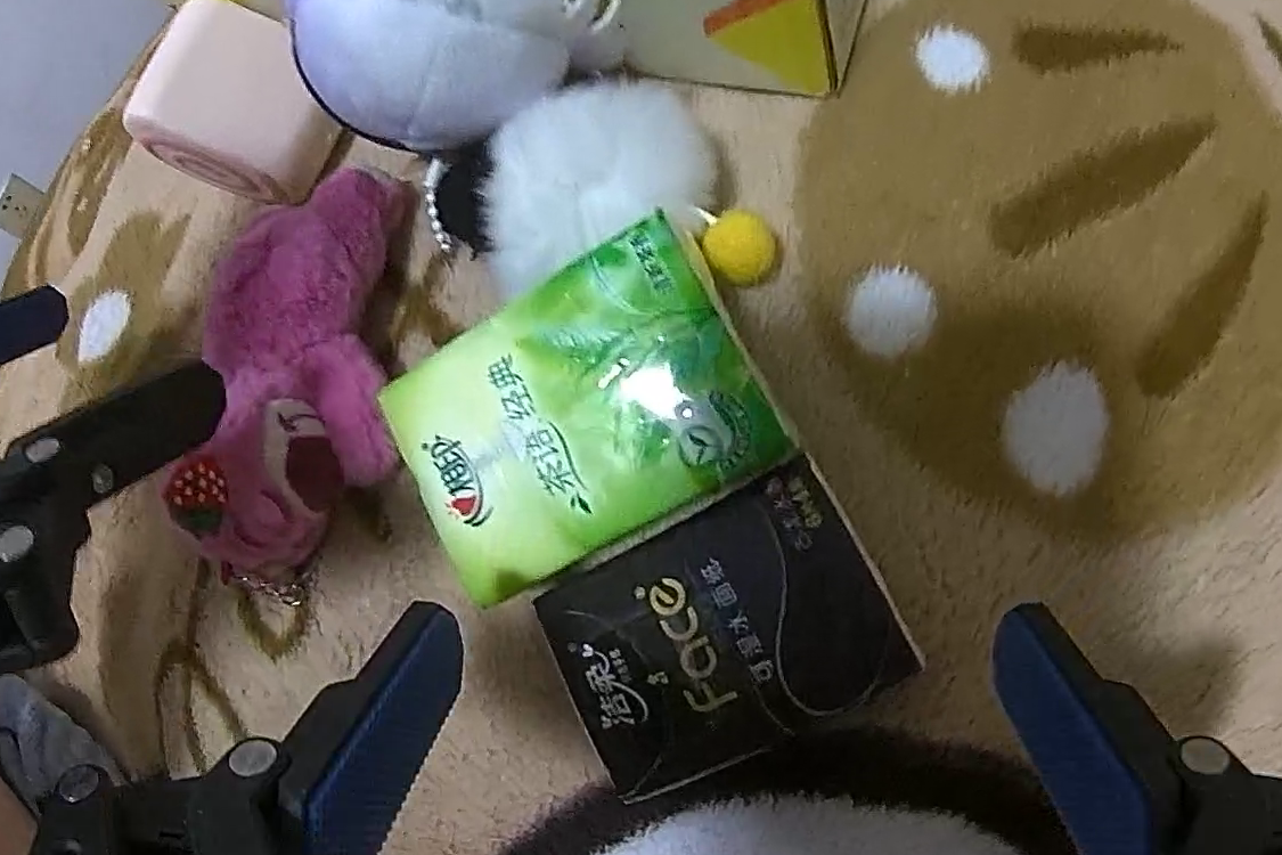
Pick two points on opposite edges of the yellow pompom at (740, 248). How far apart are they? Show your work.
True size ~ 1.8 cm
Edge pixels: (718, 215), (763, 282)
Apparent size = sqrt((763 - 718)**2 + (282 - 215)**2) = 81 px
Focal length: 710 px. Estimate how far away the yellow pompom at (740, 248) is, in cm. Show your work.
Depth = focal length * true size / apparent size = 710 * 1.8 / 81 = 15.8 cm
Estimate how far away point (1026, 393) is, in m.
0.14
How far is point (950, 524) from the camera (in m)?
0.14
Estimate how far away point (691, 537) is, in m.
0.13
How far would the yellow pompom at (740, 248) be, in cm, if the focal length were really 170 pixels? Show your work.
Depth = focal length * true size / apparent size = 170 * 1.8 / 81 = 3.8 cm
